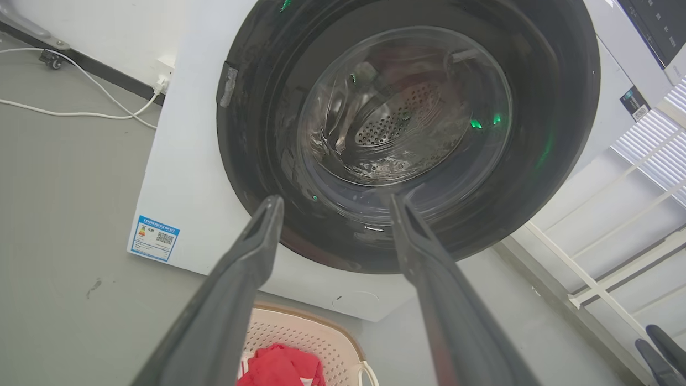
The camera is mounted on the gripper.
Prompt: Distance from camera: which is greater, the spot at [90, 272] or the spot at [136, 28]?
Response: Ranking the spot at [90, 272] and the spot at [136, 28] by depth, the farther comes out as the spot at [136, 28].

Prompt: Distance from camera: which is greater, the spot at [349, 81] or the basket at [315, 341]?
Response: Ranking the spot at [349, 81] and the basket at [315, 341] by depth, the farther comes out as the basket at [315, 341].

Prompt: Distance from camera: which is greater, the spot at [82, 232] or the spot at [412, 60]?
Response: Ranking the spot at [82, 232] and the spot at [412, 60] by depth, the farther comes out as the spot at [82, 232].

